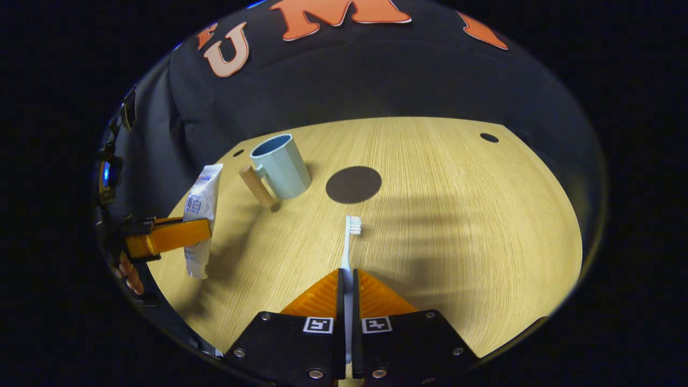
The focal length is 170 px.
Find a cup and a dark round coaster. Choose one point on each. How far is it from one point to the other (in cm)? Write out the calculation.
Cup: at (280, 165), depth ≈ 22.9 cm
Dark round coaster: at (353, 184), depth ≈ 26.6 cm
Gap across the image ≈ 10.7 cm
Depth gap = 26.6 - 22.9 = 3.7 cm
Straight-line distance = √(gap across the image² + depth gap²) = √(10.7² + 3.7²) = 11.3 cm
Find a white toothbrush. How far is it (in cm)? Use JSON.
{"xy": [347, 259], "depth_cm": 15.1}
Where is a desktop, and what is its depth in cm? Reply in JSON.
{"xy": [456, 215], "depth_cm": 18.7}
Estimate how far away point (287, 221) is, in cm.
23.8
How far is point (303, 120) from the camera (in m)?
0.532
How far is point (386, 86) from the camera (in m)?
0.367
